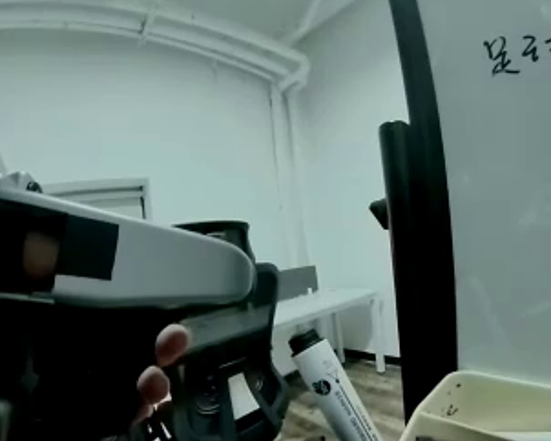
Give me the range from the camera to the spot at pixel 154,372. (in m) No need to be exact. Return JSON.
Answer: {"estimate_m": 0.1}
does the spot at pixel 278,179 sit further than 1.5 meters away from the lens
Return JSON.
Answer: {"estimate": true}
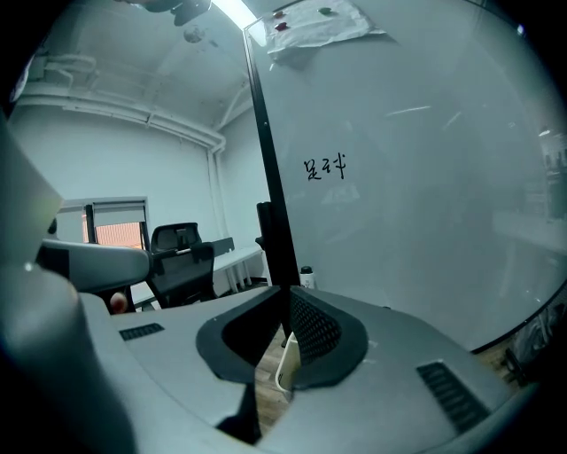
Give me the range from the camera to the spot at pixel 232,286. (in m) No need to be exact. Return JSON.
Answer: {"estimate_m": 2.5}
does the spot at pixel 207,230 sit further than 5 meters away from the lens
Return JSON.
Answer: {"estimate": false}
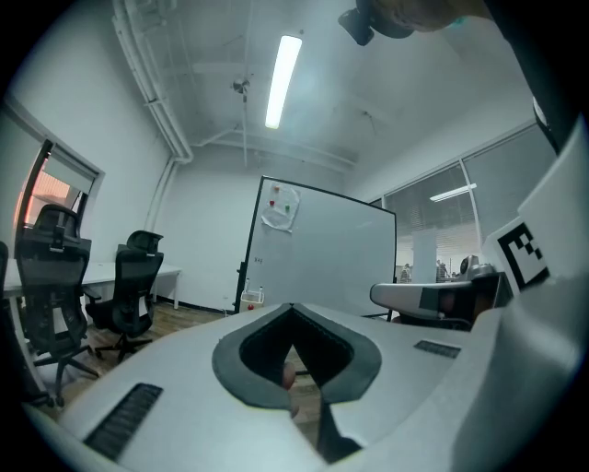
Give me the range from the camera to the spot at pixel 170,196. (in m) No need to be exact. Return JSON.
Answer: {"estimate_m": 2.2}
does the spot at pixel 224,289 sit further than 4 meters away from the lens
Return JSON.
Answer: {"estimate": false}
